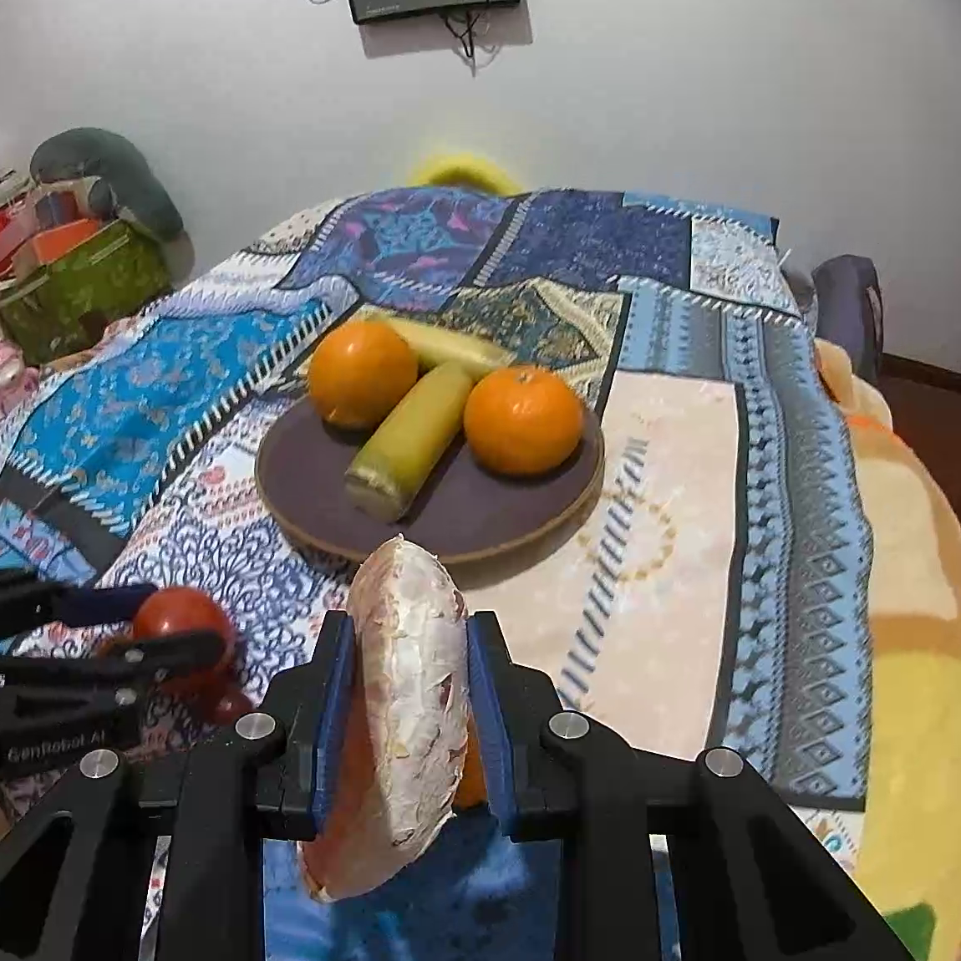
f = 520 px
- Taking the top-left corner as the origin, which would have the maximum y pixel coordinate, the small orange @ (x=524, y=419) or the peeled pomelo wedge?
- the peeled pomelo wedge
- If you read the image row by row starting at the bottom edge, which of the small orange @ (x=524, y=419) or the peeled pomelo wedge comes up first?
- the peeled pomelo wedge
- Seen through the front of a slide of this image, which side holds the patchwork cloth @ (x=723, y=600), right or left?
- right
